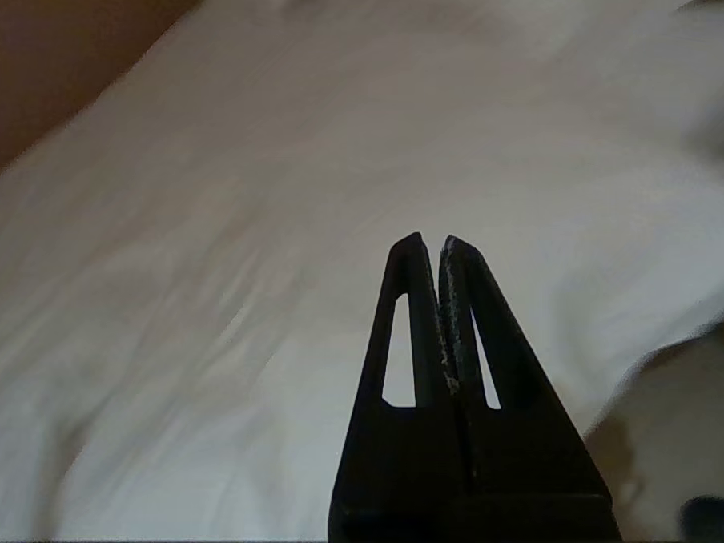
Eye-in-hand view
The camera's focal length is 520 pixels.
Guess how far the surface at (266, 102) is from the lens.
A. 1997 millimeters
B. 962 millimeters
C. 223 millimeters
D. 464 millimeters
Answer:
B. 962 millimeters
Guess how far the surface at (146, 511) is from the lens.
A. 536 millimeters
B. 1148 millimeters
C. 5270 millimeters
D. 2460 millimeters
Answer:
A. 536 millimeters
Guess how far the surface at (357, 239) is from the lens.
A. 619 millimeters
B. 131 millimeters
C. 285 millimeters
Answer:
A. 619 millimeters
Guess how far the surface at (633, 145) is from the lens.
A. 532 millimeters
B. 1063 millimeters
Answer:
A. 532 millimeters
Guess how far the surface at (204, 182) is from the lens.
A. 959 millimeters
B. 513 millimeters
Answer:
A. 959 millimeters
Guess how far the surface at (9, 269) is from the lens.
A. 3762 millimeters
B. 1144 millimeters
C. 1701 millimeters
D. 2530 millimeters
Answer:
B. 1144 millimeters
